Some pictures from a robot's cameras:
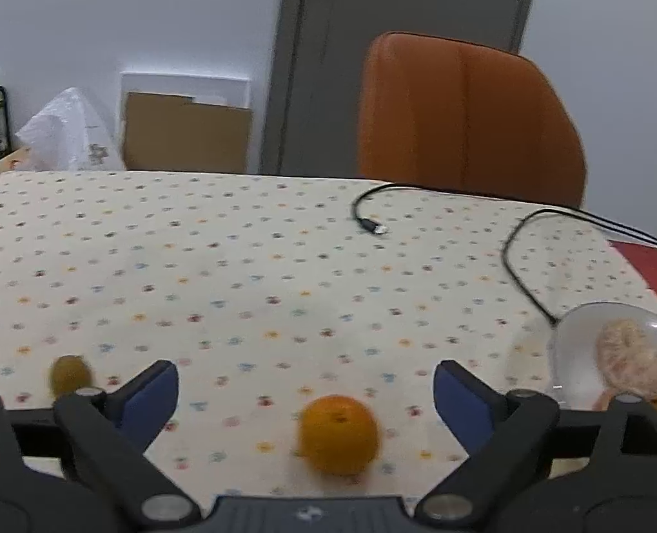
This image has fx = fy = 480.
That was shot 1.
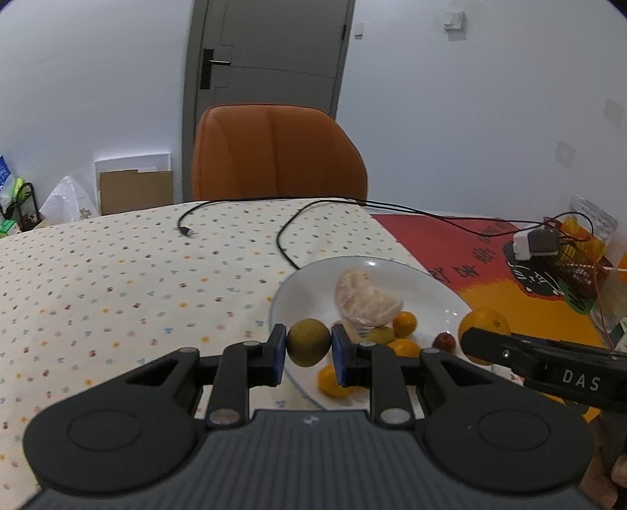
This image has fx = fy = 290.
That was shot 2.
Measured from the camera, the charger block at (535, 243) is 0.448 metres away.
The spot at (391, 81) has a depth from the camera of 1.098 metres.
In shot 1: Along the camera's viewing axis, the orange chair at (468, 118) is 0.686 metres out.
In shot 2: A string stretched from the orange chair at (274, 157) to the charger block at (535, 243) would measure 0.597 metres.
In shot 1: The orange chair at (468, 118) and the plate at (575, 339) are 0.470 metres apart.
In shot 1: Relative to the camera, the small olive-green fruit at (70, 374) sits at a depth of 0.226 metres.
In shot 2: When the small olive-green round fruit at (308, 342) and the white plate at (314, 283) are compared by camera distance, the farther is the white plate.
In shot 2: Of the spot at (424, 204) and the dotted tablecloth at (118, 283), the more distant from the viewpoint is the spot at (424, 204).
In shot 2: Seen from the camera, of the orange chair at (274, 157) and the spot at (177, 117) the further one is the spot at (177, 117).
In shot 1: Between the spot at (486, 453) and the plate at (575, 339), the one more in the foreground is the spot at (486, 453).
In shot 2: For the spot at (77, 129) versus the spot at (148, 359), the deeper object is the spot at (77, 129).
